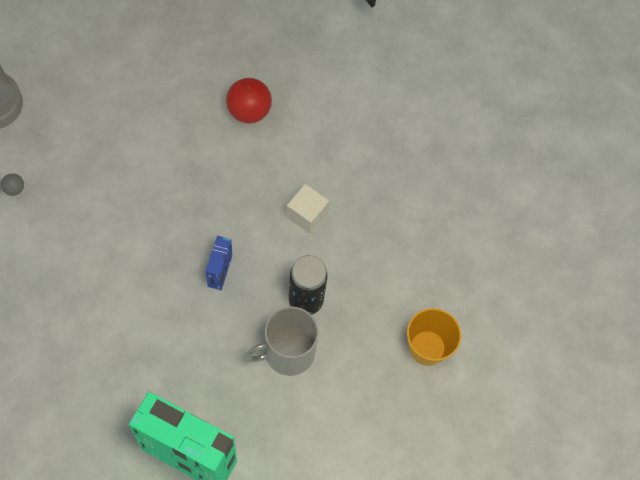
(1) The cube at (307,208) vs the box at (183,440), which is nearer the lens? Tell me briefly.
Solution: Should be the box.
(2) So how far away from us is the cup at (433,336) in this picture? Answer in a sentence.
Solution: Its depth is about 187 cm.
(3) Find the depth of the mug at (288,340). Answer in a sentence.
Solution: It's roughly 186 cm from the lens.
(4) Under 390 cm from the camera, pixel (275,355)? Yes or no?
Solution: Yes
(5) Give me the direct distance from the box at (183,440) to the mug at (288,340). Answer in a sentence.
Solution: My estimate is 33 cm.
